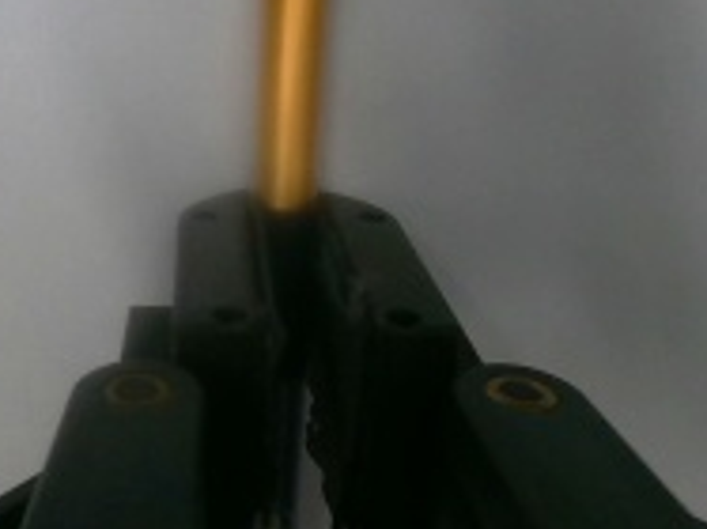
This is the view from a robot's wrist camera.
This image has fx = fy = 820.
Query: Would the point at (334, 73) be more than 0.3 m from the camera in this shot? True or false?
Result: false
